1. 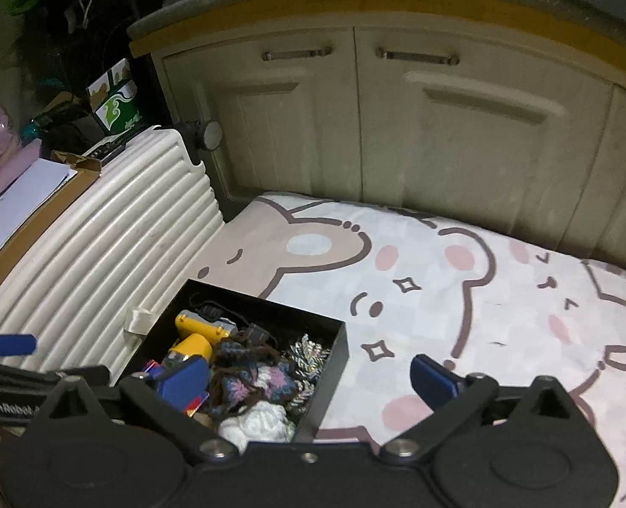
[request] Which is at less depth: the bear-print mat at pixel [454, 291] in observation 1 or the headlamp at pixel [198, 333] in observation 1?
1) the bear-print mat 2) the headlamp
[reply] 2) the headlamp
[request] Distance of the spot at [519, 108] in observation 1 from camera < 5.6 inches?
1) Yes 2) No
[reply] 2) No
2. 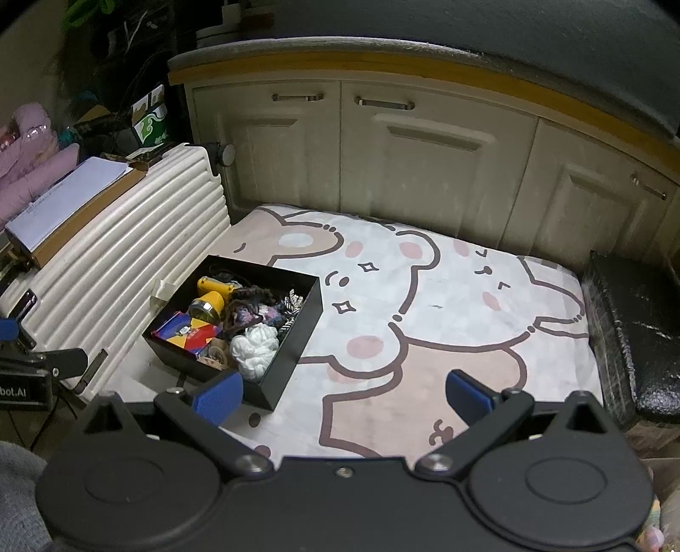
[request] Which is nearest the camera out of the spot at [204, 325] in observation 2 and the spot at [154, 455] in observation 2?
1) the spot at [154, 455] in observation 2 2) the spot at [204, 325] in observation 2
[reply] 1) the spot at [154, 455] in observation 2
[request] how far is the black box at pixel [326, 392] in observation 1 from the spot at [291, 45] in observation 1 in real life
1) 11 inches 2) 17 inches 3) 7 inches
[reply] 2) 17 inches
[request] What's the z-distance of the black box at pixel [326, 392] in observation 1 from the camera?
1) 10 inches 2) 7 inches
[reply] 1) 10 inches
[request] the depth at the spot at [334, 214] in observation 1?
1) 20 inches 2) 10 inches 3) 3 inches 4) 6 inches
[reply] 1) 20 inches
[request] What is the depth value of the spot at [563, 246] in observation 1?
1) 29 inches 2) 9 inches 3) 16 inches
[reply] 3) 16 inches
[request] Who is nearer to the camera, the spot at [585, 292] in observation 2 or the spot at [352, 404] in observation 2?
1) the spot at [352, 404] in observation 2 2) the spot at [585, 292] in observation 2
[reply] 1) the spot at [352, 404] in observation 2
